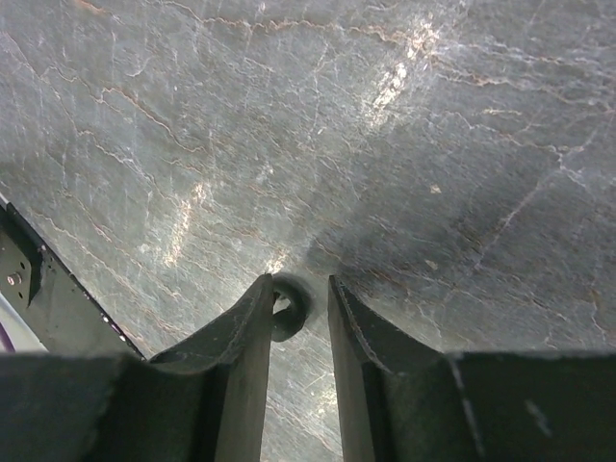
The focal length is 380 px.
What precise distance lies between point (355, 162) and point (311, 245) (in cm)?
4.0

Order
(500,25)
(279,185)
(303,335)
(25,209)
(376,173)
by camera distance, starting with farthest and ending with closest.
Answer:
(25,209)
(303,335)
(279,185)
(376,173)
(500,25)

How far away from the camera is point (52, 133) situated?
225 millimetres

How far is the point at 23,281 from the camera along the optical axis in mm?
297

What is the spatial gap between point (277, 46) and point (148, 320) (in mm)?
185

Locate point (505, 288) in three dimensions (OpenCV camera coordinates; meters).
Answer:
(0.063, 0.018, 0.119)

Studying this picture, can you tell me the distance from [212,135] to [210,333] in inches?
3.87

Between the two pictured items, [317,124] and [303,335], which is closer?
[317,124]

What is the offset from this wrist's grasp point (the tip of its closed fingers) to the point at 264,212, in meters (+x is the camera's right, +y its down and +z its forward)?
(-0.016, -0.029, 0.010)

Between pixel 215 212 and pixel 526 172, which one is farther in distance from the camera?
pixel 215 212

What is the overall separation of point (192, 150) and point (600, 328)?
163 millimetres

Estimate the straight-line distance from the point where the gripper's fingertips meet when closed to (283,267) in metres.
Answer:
0.018

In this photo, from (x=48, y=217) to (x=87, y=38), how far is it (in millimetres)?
138

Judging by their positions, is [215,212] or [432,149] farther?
[215,212]

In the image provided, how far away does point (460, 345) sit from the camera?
0.133 m

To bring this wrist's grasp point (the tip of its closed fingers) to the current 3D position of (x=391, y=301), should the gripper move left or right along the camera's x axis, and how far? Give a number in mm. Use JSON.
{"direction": "right", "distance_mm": 34}

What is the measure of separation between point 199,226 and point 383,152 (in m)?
0.100

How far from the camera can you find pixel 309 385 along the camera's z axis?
18.1 centimetres

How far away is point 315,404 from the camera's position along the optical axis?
18.3 centimetres

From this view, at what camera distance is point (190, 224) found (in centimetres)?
18.6

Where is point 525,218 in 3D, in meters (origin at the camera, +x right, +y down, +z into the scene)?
(0.064, -0.004, 0.109)

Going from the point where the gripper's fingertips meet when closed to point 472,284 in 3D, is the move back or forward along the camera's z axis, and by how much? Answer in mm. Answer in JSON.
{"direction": "back", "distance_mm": 25}

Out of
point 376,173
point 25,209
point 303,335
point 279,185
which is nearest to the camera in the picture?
point 376,173

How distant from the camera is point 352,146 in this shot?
0.425 feet

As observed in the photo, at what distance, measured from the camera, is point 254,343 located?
0.295 feet

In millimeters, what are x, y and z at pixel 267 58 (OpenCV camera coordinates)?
(-14, -63, 135)

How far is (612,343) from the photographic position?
10.8 centimetres
